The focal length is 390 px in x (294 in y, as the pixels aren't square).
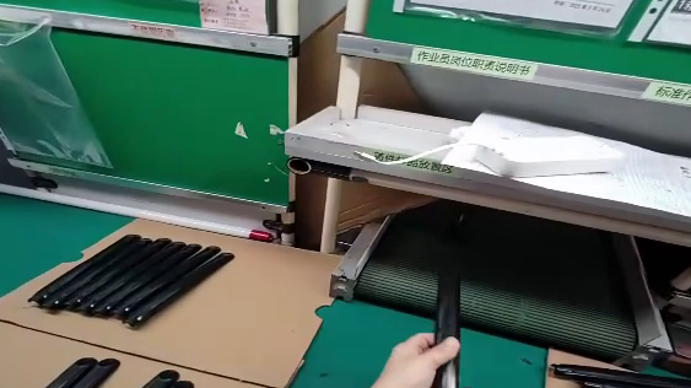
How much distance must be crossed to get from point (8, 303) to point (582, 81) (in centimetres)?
88.6

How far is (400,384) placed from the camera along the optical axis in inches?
12.58

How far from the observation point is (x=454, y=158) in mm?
428

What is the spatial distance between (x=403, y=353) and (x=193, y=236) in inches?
23.01

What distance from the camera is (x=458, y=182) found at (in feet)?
1.421

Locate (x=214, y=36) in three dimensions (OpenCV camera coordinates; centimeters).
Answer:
(-17.2, -26.5, 59.0)

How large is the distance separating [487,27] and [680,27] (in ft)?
0.578

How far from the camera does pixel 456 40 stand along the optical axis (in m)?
0.495

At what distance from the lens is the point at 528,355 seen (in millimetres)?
545

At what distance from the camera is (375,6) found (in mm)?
505

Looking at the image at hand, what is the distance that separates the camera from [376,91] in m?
0.631

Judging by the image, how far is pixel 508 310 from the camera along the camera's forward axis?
1.842 ft

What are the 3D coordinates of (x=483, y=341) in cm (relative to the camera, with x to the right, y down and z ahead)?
(22.2, 31.0, 56.8)

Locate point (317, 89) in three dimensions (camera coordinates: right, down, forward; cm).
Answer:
(-4.1, -20.2, 65.7)

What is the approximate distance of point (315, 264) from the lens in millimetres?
729

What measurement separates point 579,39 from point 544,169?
19.4 cm
